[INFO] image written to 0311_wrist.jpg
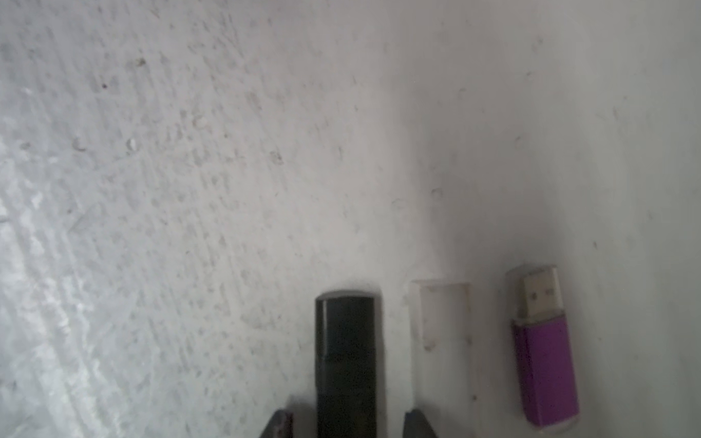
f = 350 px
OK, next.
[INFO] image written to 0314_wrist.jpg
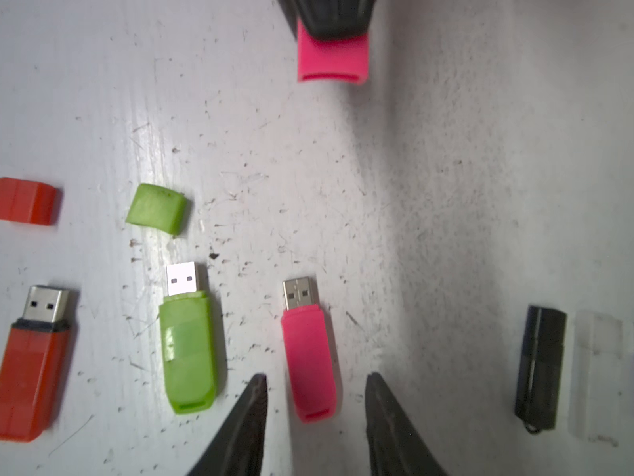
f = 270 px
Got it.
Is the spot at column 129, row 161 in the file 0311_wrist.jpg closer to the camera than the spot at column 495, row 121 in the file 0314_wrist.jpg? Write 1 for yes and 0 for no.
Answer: 1
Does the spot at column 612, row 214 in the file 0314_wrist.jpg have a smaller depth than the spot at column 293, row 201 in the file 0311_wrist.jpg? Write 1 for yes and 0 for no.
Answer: 0
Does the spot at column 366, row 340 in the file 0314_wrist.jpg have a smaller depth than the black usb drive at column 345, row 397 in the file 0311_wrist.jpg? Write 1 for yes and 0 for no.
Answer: 0
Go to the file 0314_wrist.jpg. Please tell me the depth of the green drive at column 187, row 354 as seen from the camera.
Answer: 0.11 m
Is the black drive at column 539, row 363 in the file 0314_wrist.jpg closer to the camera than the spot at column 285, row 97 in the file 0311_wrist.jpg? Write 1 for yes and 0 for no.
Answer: 0
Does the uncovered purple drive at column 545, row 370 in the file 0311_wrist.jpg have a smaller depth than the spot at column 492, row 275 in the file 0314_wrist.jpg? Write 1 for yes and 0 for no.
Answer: 1
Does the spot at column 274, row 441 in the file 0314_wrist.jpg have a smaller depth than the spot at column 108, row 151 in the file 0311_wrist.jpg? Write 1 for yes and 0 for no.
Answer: 0
